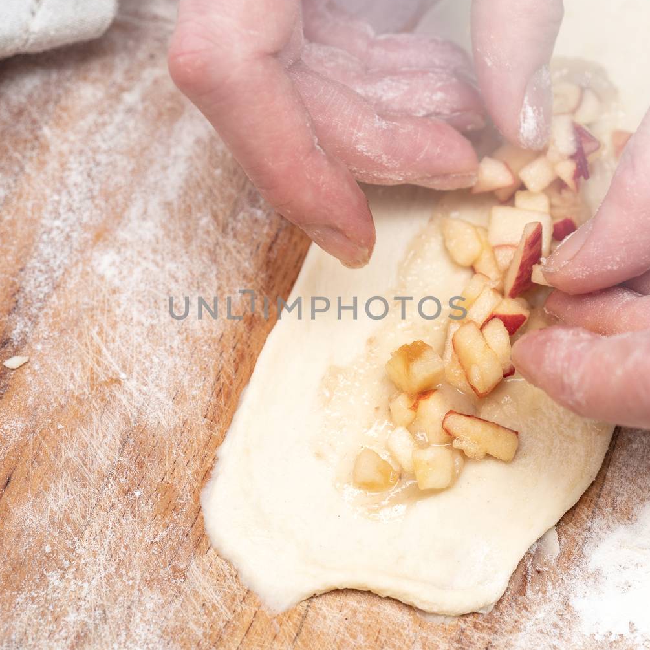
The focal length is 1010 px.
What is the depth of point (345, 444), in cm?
23.5
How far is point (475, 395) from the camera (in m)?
0.234
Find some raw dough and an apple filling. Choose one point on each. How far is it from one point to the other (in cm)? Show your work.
Raw dough: pixel (346, 387), depth ≈ 24.1 cm
Apple filling: pixel (489, 303), depth ≈ 23.6 cm
Difference in the image plane ≈ 3.9 cm
Depth difference = 24.1 - 23.6 = 0.5 cm
Total distance = √(difference in the image plane² + depth difference²) = √(3.9² + 0.5²) = 3.9 cm
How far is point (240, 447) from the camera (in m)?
0.236
